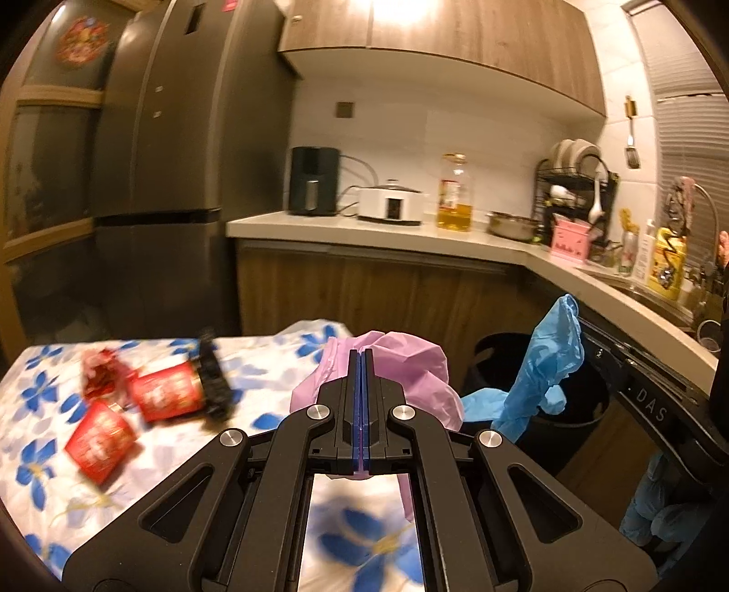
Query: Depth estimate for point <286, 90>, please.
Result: 102.9 cm
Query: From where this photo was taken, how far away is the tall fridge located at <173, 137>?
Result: 61.3 cm
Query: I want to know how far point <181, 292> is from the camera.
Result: 78.1 cm
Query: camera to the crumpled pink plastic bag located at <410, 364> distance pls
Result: 12.6 cm
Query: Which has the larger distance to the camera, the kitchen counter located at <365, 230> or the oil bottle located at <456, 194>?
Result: the oil bottle
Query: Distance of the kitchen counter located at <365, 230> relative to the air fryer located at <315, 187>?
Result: 38.4 cm
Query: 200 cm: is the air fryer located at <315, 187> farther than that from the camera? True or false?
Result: false
